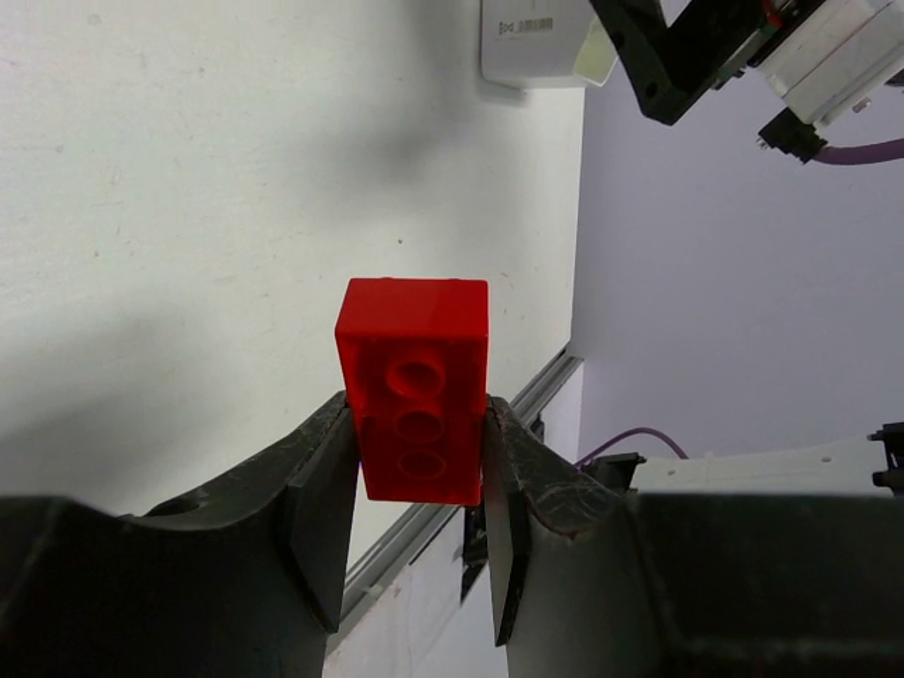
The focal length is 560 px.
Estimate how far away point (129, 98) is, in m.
0.190
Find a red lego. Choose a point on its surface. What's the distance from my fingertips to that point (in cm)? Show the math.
Where the fingertips would meet: at (421, 406), depth ≈ 14.9 cm
Red lego: at (413, 338), depth ≈ 11.5 cm
Forward = object depth - fingertip depth = 11.5 - 14.9 = -3.4 cm
Right of the fingertips ≈ 0.0 cm
Down from the fingertips ≈ -1.8 cm
Total distance = √(forward² + right² + down²) = √((-3.4)² + 0.0² + (-1.8)²) = 3.8 cm
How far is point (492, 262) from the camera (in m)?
0.487
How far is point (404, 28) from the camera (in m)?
0.322
